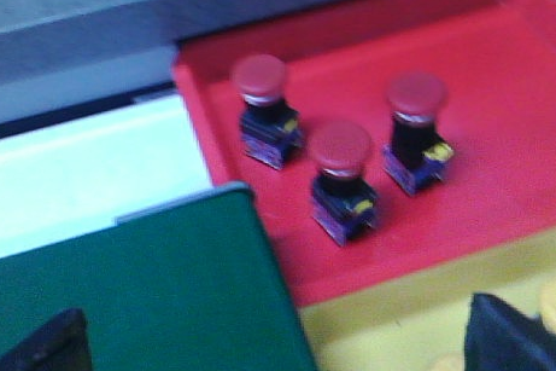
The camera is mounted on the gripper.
Grasp planning: width of the red button at pixel <417, 92>, in millimetres?
35 mm
Grasp planning: width of the red cap at pixel <340, 144>, in millimetres?
35 mm
Along the viewing direction, how far away is the red tray, in millimetres?
450 mm
Length of the straight line joining the red cap at pixel <340, 144> and the red tray at pixel <549, 120>, in millimetres?
199 mm
